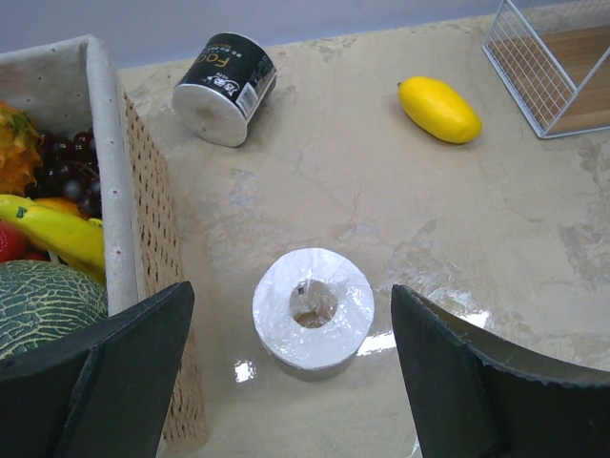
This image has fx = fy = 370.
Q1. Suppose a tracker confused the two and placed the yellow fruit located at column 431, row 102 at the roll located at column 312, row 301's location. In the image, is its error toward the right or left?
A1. left

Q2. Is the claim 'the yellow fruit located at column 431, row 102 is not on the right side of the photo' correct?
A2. no

